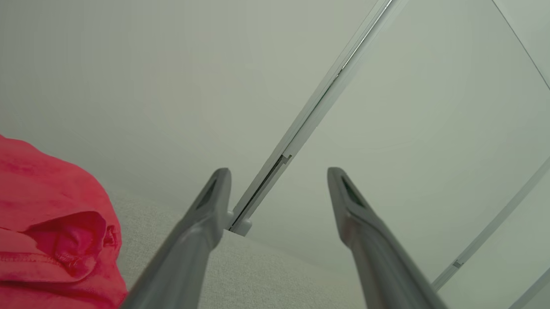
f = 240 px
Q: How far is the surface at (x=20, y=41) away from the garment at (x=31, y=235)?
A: 60.2 cm
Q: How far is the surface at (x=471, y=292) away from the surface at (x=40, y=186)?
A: 165.0 cm
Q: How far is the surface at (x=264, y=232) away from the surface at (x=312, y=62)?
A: 57.1 cm
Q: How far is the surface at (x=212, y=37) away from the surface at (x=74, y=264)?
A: 56.5 cm
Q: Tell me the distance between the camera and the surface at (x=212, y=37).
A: 60.5 cm
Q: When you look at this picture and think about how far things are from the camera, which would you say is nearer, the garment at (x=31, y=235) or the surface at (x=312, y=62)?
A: The garment at (x=31, y=235)
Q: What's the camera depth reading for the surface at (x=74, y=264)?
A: 17.8 cm
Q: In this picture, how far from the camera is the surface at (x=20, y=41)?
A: 52.2 cm
